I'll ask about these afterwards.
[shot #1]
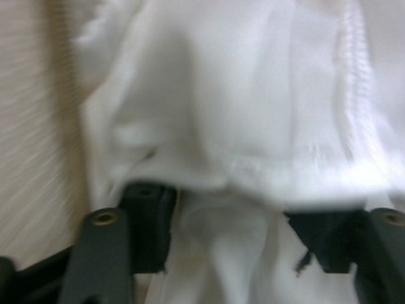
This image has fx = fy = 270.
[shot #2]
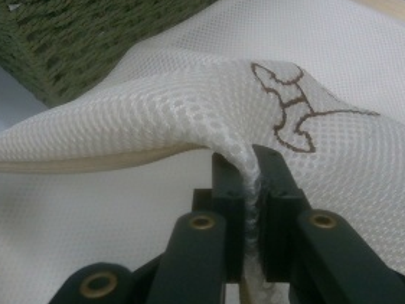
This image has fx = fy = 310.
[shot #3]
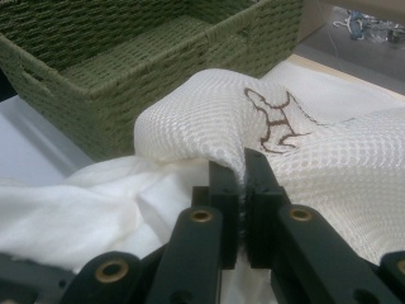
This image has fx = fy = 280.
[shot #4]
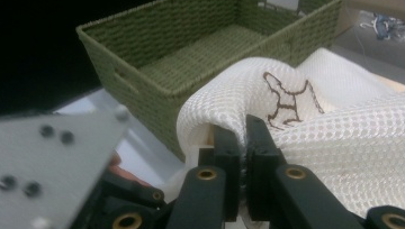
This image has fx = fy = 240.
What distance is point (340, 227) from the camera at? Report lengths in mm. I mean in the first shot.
I'd estimate 70 millimetres.
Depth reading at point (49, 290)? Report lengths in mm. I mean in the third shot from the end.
Its depth is about 179 millimetres.
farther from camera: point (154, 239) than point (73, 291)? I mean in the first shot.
Yes.
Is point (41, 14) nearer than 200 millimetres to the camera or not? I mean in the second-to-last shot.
No.
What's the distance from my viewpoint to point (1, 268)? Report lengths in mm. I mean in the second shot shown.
182 millimetres.
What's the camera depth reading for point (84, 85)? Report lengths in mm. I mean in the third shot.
Around 415 millimetres.
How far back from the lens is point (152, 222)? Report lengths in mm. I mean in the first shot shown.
I'd say 75 millimetres.
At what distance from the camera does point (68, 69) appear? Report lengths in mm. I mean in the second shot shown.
Maybe 237 millimetres.
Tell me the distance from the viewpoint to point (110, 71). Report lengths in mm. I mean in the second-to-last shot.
436 millimetres.
